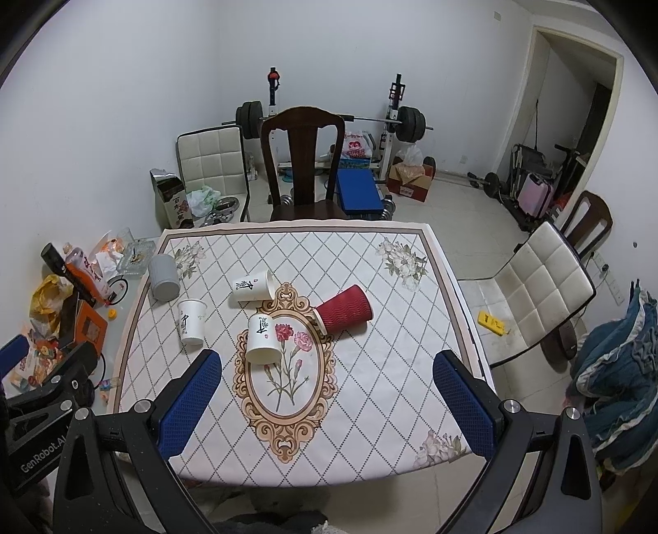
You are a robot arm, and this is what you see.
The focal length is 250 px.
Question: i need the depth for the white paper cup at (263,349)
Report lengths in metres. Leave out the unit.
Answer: 0.46

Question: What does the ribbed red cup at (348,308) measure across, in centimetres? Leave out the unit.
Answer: 7

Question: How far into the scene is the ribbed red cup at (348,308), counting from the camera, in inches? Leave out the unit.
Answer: 20

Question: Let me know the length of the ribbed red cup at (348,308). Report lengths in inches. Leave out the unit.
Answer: 4

